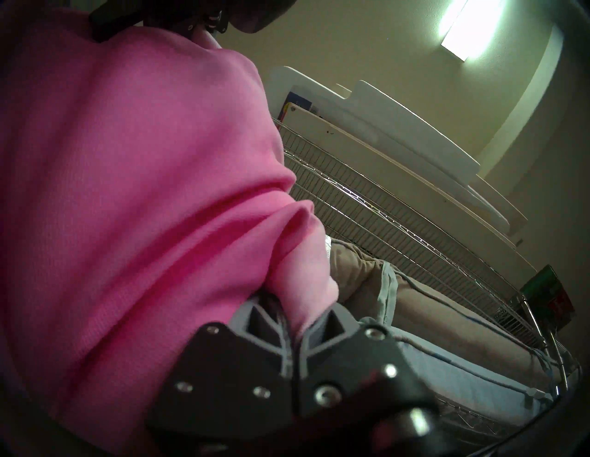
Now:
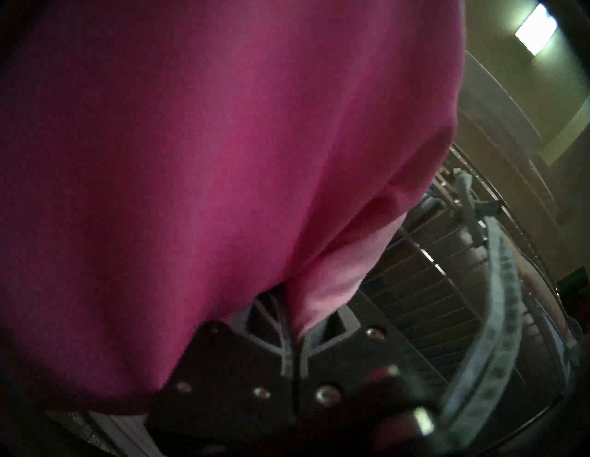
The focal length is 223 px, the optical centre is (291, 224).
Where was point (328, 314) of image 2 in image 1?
on the gripper
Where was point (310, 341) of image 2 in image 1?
on the gripper
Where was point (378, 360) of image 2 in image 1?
on the gripper
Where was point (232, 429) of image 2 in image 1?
on the gripper
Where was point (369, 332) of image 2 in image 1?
on the gripper
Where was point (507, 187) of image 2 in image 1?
[448, 221]
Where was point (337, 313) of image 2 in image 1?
on the gripper
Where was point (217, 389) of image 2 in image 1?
on the gripper
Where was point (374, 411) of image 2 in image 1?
on the gripper
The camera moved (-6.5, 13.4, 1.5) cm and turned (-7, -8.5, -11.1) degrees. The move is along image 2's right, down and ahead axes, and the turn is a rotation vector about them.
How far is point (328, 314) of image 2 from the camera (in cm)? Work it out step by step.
Match in image 1: it moves with the camera, so can't triangulate
Estimated depth: about 8.9 cm
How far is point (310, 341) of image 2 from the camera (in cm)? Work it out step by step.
Match in image 1: it moves with the camera, so can't triangulate
Estimated depth: about 7.6 cm
